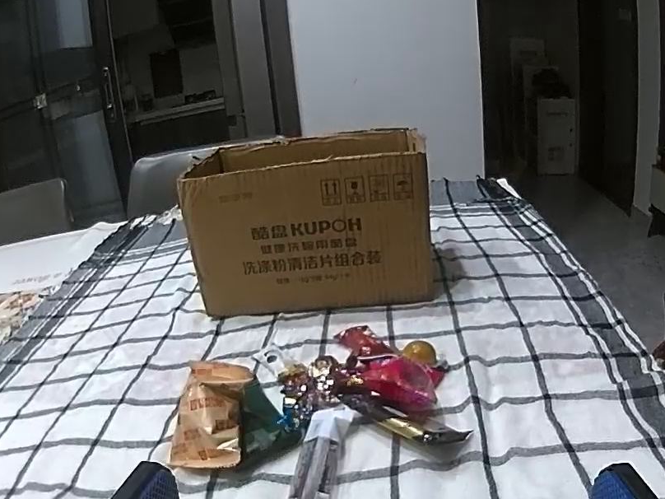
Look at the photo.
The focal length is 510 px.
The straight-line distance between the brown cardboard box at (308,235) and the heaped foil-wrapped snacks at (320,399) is 16.5 cm.
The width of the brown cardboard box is 22.8 cm.
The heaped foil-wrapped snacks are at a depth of 36.4 cm.
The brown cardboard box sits 45.7 cm from the camera.
